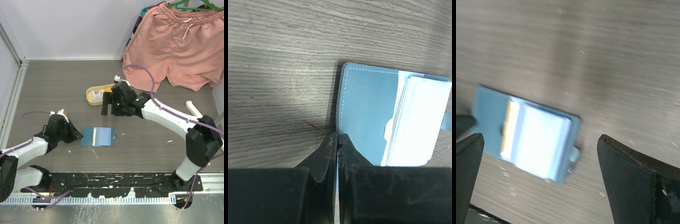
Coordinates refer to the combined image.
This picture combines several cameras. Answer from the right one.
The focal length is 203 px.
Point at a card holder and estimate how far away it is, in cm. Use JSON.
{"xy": [487, 116], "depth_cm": 30.4}
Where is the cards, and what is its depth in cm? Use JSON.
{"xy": [538, 138], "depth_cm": 27.8}
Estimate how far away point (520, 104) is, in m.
0.28
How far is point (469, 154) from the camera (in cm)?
12.3
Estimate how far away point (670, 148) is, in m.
0.23
